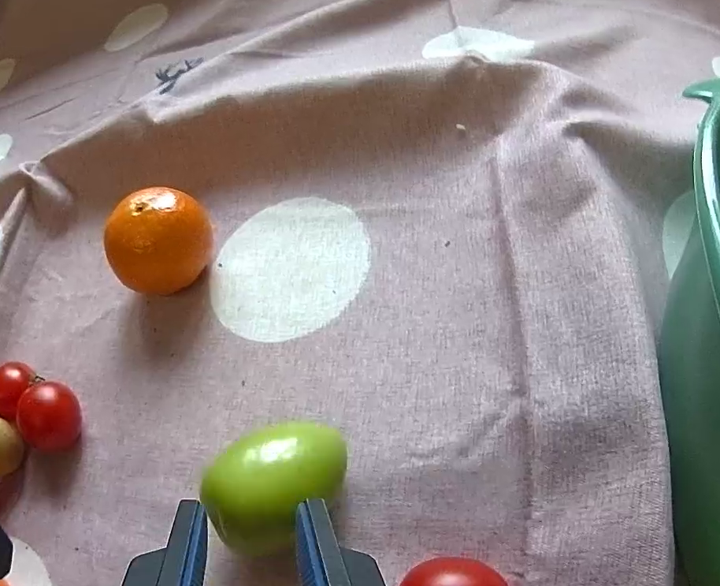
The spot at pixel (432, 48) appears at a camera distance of 10 inches.
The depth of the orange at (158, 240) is 7 inches.
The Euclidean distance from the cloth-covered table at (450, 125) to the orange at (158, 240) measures 5 inches.
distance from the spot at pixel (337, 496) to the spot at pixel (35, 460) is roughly 5 inches
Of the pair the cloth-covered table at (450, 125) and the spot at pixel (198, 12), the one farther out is the spot at pixel (198, 12).
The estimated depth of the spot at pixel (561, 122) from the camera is 7 inches.
